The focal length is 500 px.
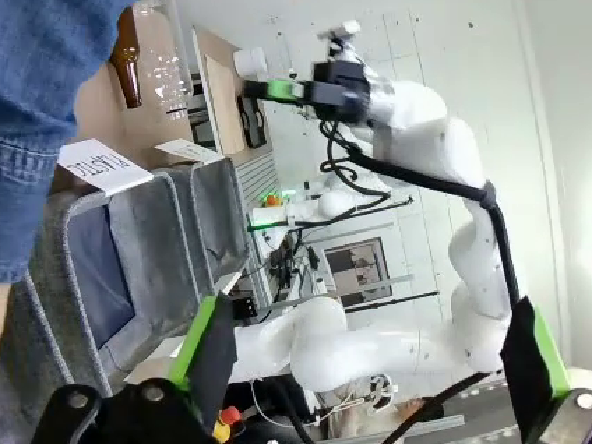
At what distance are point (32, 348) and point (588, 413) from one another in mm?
421

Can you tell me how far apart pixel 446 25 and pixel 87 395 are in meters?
3.261

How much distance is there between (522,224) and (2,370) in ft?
10.699

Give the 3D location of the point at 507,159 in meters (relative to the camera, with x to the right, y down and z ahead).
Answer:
(1.369, -0.402, 3.053)

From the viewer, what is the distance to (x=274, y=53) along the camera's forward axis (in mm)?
3098

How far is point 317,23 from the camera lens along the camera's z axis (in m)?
3.027

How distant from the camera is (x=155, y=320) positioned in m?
0.750

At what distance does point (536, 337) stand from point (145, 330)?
2.260ft

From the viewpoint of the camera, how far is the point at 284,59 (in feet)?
10.170

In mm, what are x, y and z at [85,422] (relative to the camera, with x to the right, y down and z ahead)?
(-46, 43, 98)

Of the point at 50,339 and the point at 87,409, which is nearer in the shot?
the point at 87,409

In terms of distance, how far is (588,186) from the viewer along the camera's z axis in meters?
2.613

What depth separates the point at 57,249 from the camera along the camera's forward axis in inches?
16.99

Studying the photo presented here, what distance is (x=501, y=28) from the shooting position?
2.887 meters

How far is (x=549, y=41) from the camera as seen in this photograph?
2.588 m

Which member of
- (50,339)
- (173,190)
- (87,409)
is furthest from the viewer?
(173,190)

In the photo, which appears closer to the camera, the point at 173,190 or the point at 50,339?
the point at 50,339

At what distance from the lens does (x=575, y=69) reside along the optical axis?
7.864ft

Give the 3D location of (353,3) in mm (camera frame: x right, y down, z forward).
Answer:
(349, -1386, 2976)

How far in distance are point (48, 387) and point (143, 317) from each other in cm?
33.4

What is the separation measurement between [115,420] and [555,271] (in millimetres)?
3569

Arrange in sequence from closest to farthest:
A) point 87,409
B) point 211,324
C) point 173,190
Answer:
point 87,409
point 211,324
point 173,190

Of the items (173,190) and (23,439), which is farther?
(173,190)
